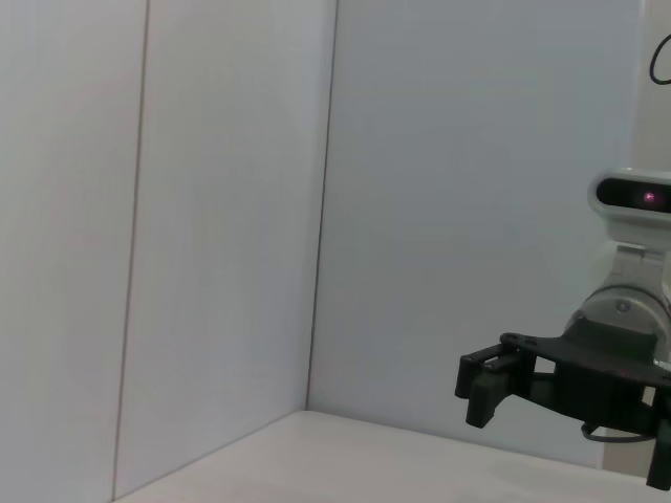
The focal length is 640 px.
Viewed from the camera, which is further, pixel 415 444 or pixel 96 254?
pixel 415 444

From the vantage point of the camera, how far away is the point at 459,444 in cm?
80.6

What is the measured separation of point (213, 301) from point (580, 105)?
0.479 m

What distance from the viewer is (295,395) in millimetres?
874

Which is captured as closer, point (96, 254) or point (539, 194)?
point (96, 254)

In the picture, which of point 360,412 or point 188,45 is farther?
point 360,412

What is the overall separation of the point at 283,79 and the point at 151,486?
47.4 cm

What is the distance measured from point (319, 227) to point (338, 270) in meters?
0.066

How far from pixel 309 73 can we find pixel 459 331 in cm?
38.5

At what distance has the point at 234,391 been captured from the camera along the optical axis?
73.1cm

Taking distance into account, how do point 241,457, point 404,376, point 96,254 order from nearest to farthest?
1. point 96,254
2. point 241,457
3. point 404,376

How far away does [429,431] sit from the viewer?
83.5cm

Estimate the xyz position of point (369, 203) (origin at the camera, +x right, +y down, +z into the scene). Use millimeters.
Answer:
(56, -69, 863)

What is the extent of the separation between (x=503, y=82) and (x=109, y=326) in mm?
543

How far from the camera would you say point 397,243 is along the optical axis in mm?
847

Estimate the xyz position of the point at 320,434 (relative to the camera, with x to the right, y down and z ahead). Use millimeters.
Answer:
(-10, 227, 805)

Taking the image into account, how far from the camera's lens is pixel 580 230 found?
29.72 inches

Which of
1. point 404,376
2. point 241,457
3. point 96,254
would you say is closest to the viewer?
point 96,254

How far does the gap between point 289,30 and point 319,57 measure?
0.275 ft

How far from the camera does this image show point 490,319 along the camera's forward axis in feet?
2.623

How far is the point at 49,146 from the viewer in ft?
1.542

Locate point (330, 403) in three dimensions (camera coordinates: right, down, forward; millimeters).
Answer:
(3, 209, 892)

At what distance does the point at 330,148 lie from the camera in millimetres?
885
